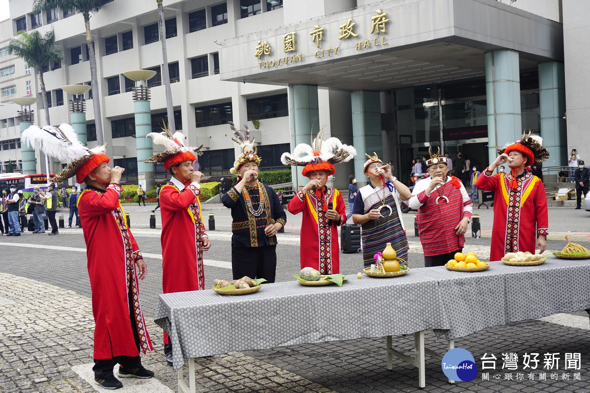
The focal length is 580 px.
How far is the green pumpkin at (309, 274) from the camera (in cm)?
462.9
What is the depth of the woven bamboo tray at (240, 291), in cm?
438.3
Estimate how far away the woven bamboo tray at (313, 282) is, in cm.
457.0
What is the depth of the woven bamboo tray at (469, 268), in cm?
489.8
